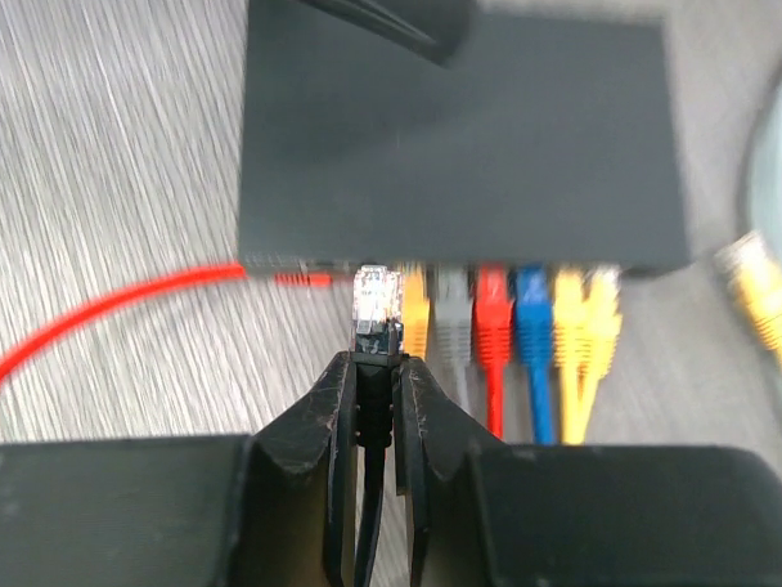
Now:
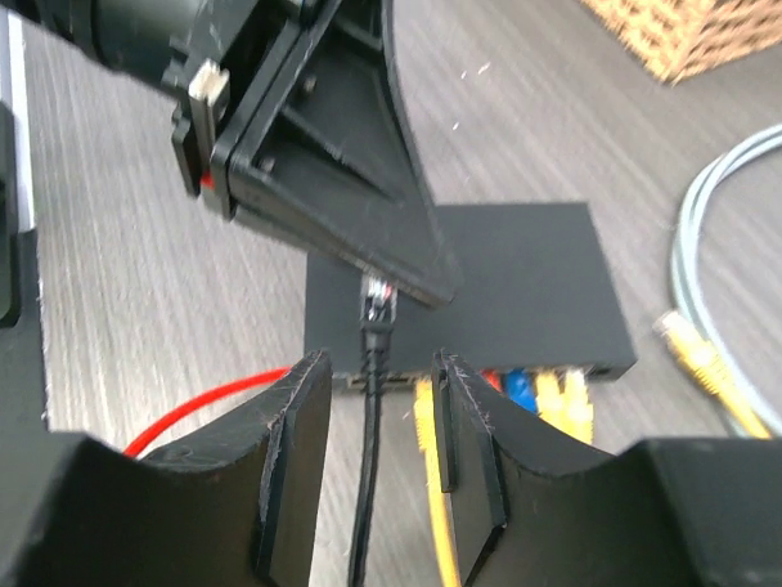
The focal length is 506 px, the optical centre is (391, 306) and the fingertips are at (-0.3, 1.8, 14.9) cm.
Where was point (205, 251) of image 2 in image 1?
[91, 72]
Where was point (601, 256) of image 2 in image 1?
[666, 121]
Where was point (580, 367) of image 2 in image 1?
[615, 265]
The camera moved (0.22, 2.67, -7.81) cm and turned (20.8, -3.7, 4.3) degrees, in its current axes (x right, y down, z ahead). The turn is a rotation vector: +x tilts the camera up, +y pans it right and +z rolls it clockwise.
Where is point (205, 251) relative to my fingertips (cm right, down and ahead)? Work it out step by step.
Match in image 1: (91, 72)
Lens distortion: small
Without the rotation = (91, 72) rotated by (-20.8, 3.7, -4.3) degrees = (148, 293)
Disparity in x = 148 − 205 = -57 px
Pixels from centre = 148 − 391 = -243 px
Depth = (focal length × move right − pixels from centre × move ahead) / disparity = (506 × 0.22 − (-243) × (-7.81)) / (-57) = (111.32 − 1897.83) / (-57) = -1786.51 / (-57) = 31.3 cm
Right of the camera ≈ -11.7 cm
Down from the camera ≈ -3.5 cm
From the fingertips = (right, down, depth) − fingertips = (-11.7, -3.5, 31.3) − (-0.3, 1.8, 14.9) = (-11.4, -5.3, 16.4) cm
Would the fingertips close on that exact spot? no
